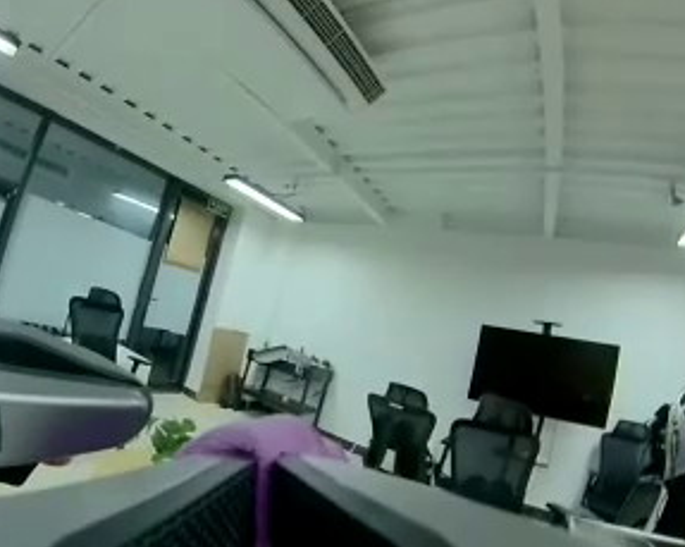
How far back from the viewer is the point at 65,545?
45mm

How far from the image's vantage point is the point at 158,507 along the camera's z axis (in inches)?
2.53

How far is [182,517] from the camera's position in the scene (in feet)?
0.218

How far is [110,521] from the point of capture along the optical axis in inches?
2.18
